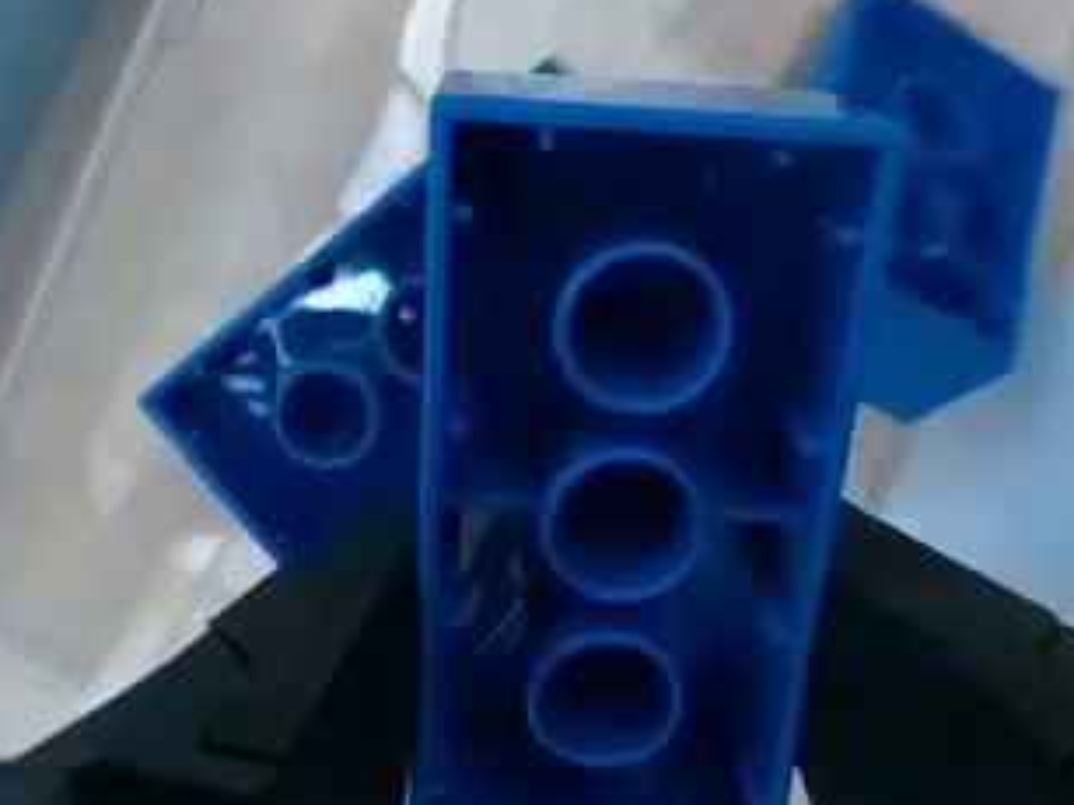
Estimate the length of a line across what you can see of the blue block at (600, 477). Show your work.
True span ~ 3.0 cm
Opposite edges: (420, 468), (836, 490)
Span in pixels = sqrt((836 - 420)**2 + (490 - 468)**2) = 417 px
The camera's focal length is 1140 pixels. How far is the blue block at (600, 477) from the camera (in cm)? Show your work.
Depth = focal length * true span / span in pixels = 1140 * 3.0 / 417 = 8.2 cm
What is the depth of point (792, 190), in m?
0.082
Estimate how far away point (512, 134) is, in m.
0.080
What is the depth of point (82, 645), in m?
0.164
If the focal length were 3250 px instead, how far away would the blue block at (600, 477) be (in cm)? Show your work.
Depth = focal length * true span / span in pixels = 3250 * 3.0 / 417 = 23.4 cm
